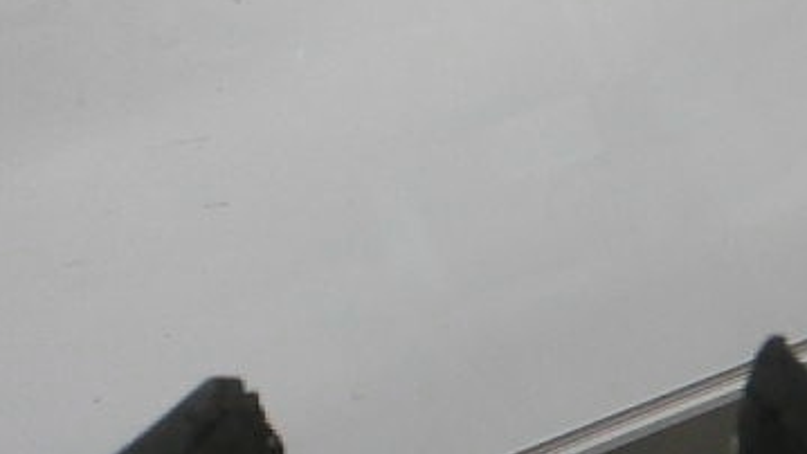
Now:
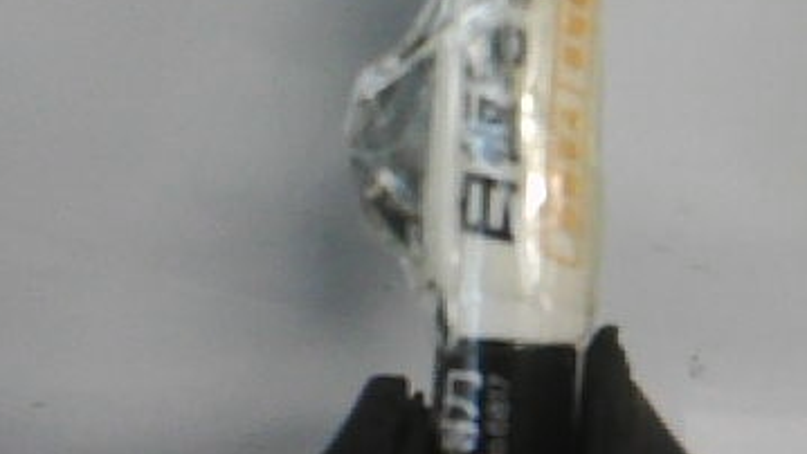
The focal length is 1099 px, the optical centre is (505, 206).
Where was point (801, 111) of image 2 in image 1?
out of view
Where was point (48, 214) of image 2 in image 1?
out of view
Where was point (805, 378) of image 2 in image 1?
out of view
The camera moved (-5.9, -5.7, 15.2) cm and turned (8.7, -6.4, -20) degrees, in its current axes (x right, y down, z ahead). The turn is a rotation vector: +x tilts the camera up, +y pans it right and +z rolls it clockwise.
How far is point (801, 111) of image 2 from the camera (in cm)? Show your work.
Match in image 1: out of view, so can't triangulate
Depth ≈ 16.4 cm
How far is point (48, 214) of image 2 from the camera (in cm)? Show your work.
Match in image 1: out of view, so can't triangulate
Depth ≈ 16.5 cm
